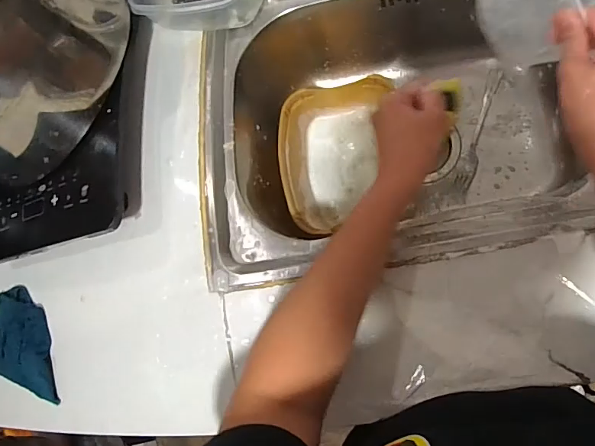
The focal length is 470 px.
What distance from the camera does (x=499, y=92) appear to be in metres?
0.600

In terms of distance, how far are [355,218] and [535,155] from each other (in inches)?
13.53

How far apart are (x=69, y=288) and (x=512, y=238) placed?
1.721ft

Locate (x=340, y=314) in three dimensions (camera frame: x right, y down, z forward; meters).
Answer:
(0.032, 0.070, 0.360)

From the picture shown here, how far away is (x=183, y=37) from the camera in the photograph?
0.547 m

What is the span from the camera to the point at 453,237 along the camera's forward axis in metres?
0.425

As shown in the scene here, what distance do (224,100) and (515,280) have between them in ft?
1.210

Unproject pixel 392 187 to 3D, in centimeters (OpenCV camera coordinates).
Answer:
(7.8, -3.0, 38.3)

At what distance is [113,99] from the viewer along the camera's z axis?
1.583 ft

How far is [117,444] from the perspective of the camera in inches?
50.24

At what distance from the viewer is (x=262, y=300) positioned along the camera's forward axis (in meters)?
0.468

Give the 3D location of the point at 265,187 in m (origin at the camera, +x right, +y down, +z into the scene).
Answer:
(-0.040, -0.043, 0.576)

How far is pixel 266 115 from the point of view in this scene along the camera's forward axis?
58.6 cm

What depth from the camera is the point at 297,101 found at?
2.000ft

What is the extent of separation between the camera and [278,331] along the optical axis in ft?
1.167

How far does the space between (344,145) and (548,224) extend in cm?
31.8
